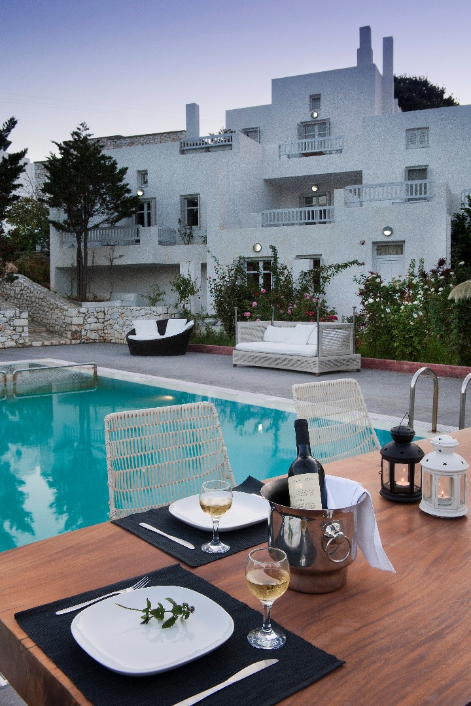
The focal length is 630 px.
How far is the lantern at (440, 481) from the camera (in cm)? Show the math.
Edge pixels: (445, 434), (443, 517)
Real size ≈ 23.0 cm
Apparent size = √((445 − 443)² + (517 − 434)²) = 83 px
Depth = focal length × real size ÷ apparent size = 630 × 23.0 ÷ 83 = 174.6 cm
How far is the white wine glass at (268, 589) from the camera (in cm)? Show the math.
Edge pixels: (267, 547), (267, 649)
Real size ≈ 17.8 cm
Apparent size = 649 − 547 = 102 px
Depth = focal length × real size ÷ apparent size = 630 × 17.8 ÷ 102 = 109.9 cm
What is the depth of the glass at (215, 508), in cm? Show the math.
Edge pixels: (215, 480), (215, 553)
Real size ≈ 17.2 cm
Apparent size = 553 − 480 = 73 px
Depth = focal length × real size ÷ apparent size = 630 × 17.2 ÷ 73 = 148.4 cm
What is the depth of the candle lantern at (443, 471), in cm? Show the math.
Edge pixels: (445, 434), (443, 517)
Real size ≈ 23.0 cm
Apparent size = √((445 − 443)² + (517 − 434)²) = 83 px
Depth = focal length × real size ÷ apparent size = 630 × 23.0 ÷ 83 = 174.6 cm
